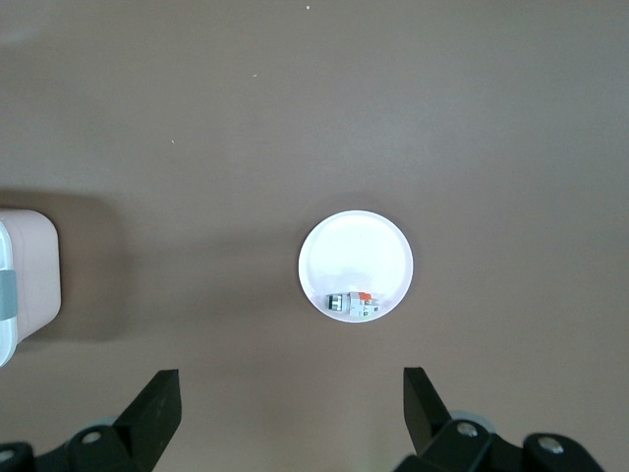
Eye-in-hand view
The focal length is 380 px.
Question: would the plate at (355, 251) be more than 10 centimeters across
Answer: yes

